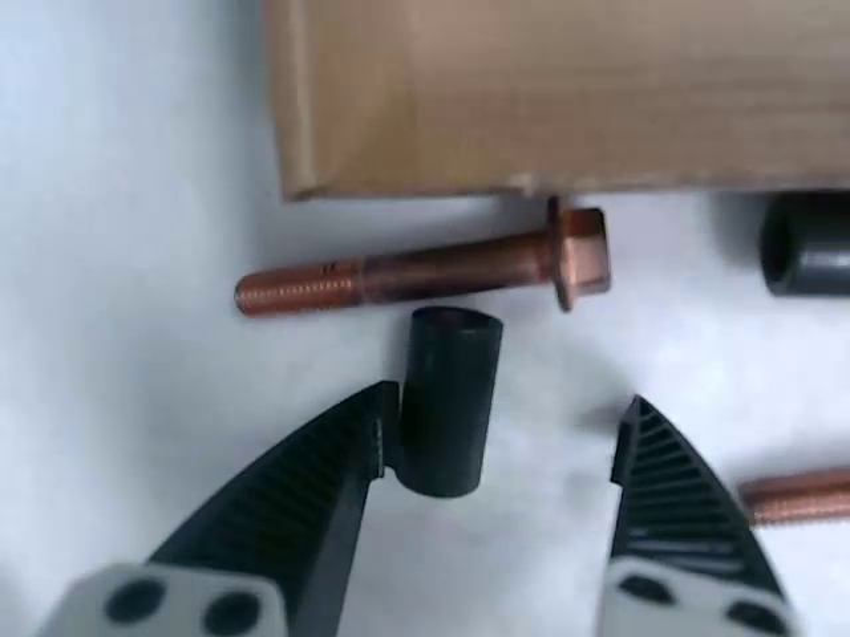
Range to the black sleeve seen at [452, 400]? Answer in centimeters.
12.0 centimeters
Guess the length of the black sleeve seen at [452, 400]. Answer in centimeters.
4.0 centimeters
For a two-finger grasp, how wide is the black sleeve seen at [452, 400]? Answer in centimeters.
1.9 centimeters
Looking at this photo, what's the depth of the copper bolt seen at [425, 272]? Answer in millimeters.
114 millimeters
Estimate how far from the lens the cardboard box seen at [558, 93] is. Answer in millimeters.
110 millimeters
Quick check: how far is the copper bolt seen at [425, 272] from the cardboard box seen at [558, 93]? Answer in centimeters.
4.1 centimeters
